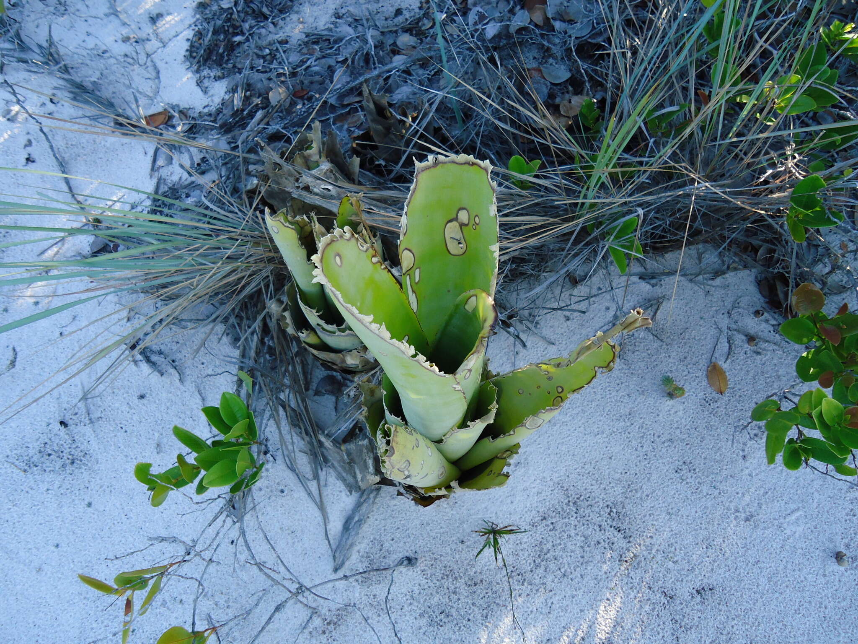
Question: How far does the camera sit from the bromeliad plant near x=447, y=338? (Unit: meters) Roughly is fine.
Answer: 0.72 meters

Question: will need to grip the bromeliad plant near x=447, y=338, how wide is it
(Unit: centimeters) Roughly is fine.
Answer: 34 centimeters

